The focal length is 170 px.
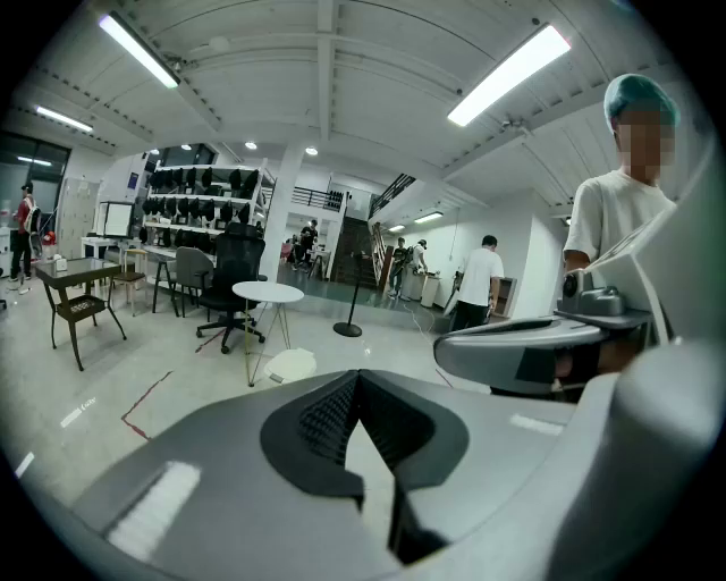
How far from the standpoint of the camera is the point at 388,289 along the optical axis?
467.4 centimetres

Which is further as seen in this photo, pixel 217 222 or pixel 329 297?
pixel 329 297

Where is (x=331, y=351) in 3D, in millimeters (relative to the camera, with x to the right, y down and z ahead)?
(-284, 663, 1737)

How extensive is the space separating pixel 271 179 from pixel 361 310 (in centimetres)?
238.4

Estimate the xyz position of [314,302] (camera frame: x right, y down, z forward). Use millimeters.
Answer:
(-682, 214, 2604)

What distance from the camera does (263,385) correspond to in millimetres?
1036

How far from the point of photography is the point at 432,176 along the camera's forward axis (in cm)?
245.0

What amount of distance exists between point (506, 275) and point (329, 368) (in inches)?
117.94

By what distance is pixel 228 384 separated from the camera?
92.1 centimetres

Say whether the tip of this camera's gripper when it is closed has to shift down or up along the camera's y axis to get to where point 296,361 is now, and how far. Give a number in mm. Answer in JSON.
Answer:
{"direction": "down", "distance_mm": 330}

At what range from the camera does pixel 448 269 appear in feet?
12.509

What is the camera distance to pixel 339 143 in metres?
2.128

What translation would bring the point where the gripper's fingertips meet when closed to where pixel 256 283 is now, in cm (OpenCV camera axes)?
(-79.4, -9.6, 110.0)

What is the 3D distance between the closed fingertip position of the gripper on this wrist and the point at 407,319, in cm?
300.0

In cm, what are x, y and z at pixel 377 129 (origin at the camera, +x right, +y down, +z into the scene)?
(26.1, -223.5, 188.5)

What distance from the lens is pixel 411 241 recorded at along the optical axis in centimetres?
575.0

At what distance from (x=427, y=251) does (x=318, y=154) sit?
18.034 feet

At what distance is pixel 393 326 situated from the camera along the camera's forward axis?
290.4cm

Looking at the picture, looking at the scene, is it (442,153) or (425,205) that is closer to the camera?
(442,153)

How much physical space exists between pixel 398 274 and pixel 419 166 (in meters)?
2.478

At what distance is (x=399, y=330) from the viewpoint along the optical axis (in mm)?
2786

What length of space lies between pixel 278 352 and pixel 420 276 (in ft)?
12.117

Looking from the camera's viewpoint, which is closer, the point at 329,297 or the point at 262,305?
the point at 262,305

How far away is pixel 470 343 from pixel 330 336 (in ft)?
6.865

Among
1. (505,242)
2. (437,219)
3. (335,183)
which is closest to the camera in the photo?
(505,242)

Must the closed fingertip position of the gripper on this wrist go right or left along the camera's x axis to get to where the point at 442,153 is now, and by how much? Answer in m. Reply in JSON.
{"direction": "right", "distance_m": 1.252}

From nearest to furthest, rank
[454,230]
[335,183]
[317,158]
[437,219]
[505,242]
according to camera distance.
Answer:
[505,242] < [454,230] < [437,219] < [317,158] < [335,183]
